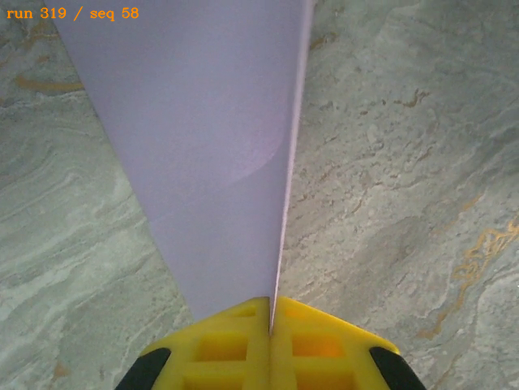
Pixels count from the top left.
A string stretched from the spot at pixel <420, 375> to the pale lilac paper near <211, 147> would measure 0.114 metres.
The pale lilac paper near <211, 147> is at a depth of 0.105 metres.
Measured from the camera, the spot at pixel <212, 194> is 0.105 metres away.
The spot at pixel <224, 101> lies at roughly 0.107 metres from the camera.
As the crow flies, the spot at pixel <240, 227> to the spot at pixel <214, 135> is 0.032 metres.
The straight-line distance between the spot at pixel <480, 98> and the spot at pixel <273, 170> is 0.094 metres.
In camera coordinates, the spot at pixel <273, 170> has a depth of 0.110 metres.
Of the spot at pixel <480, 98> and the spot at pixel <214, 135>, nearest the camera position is the spot at pixel <214, 135>.
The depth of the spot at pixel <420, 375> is 0.119 metres.
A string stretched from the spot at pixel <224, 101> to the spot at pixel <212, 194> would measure 0.032 metres.
